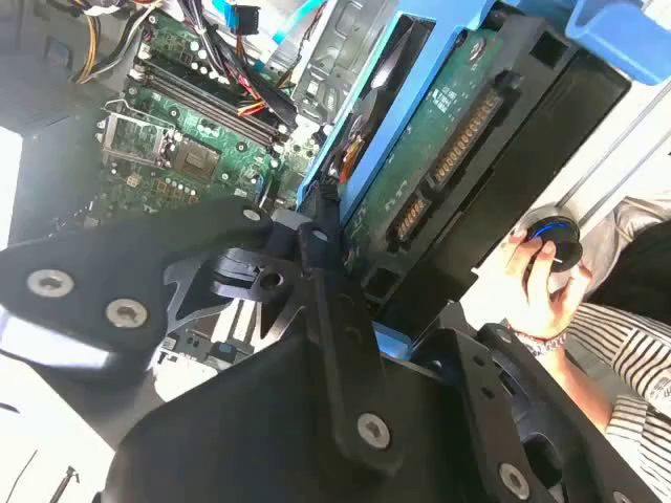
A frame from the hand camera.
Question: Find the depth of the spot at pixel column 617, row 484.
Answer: about 78 mm

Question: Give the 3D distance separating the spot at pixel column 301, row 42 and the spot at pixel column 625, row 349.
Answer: about 710 mm

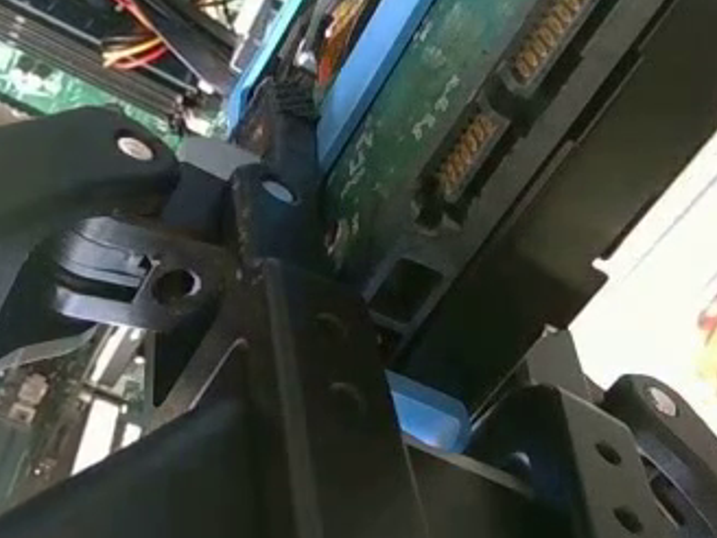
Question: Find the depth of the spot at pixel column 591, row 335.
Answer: about 494 mm

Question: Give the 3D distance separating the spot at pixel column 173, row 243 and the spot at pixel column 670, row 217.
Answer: about 393 mm

